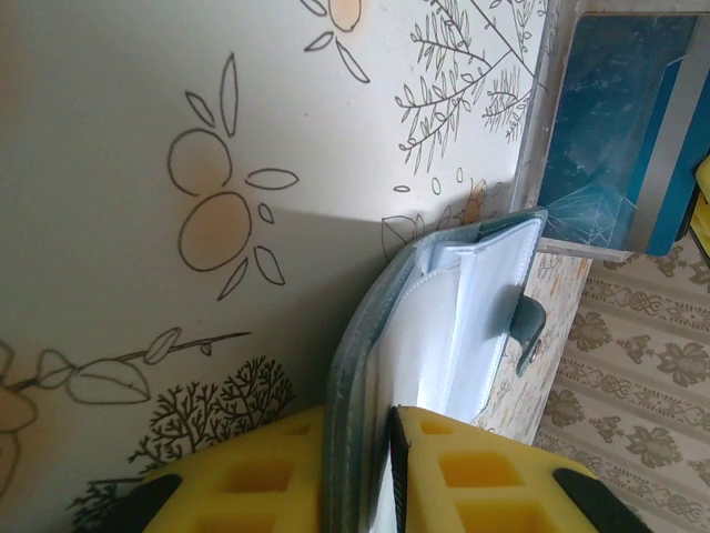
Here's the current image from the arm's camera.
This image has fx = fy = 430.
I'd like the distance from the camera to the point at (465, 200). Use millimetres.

Close to 139 millimetres.

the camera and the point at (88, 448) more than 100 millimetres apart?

No

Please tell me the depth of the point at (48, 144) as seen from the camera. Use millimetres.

It's about 42 millimetres away.

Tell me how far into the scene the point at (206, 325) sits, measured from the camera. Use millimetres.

Roughly 65 millimetres.

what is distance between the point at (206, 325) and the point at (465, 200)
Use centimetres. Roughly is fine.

Roughly 10 centimetres.

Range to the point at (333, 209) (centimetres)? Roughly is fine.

It's roughly 8 centimetres from the lens.

